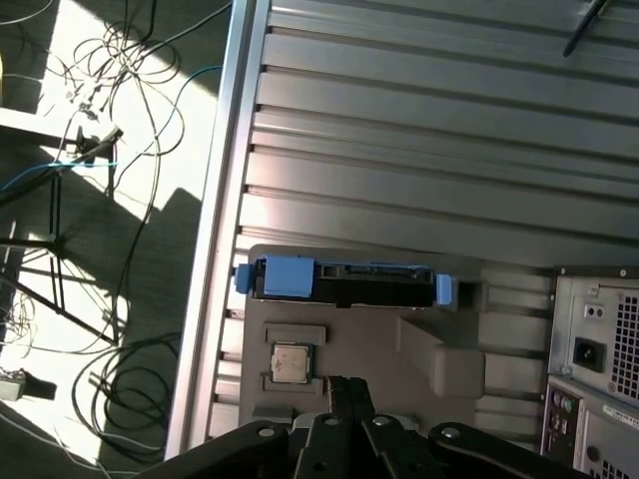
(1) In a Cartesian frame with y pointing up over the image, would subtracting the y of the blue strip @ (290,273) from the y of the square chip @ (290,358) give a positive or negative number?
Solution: negative
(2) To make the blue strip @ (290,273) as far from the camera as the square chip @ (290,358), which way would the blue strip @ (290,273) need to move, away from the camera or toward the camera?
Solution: away from the camera
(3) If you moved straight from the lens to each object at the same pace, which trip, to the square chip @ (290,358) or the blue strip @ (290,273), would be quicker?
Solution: the blue strip
